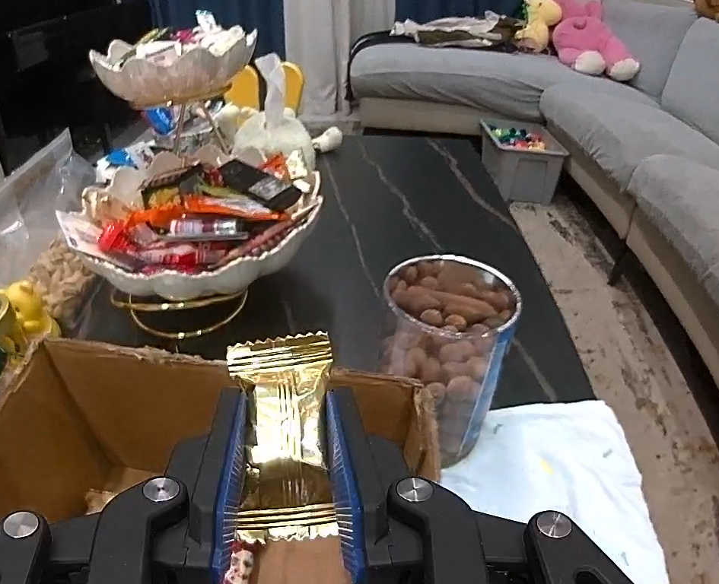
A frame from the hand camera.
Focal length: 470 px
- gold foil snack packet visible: YES.
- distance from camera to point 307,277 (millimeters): 563
